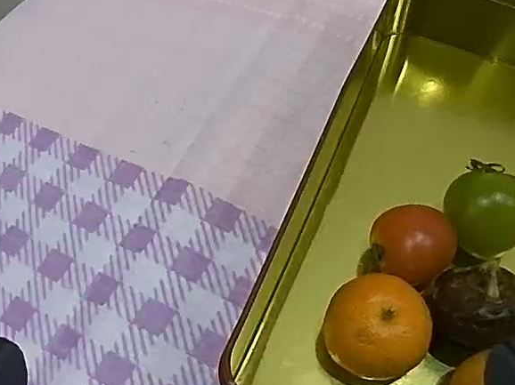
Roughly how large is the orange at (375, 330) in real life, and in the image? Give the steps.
Real size ≈ 3.6 cm
Opposite edges: (354, 374), (401, 280)
Size in the image = √((401 - 354)² + (374 - 280)²) = 105 px
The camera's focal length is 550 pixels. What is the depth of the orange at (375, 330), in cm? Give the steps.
Distance = focal length × real size / size in the image = 550 × 3.6 / 105 = 18.9 cm
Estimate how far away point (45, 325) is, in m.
0.203
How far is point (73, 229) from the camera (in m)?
0.229
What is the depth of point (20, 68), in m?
0.290
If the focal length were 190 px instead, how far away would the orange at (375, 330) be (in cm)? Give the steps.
Distance = focal length × real size / size in the image = 190 × 3.6 / 105 = 6.5 cm
